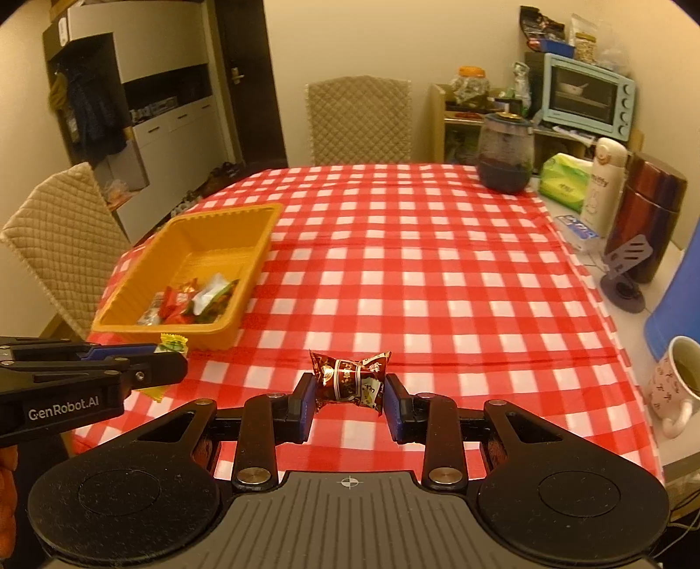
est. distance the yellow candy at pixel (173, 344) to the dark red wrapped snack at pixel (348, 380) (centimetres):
12
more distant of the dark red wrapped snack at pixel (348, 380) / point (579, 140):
point (579, 140)
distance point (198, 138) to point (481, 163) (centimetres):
282
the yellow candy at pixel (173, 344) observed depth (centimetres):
19
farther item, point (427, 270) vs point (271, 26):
point (271, 26)
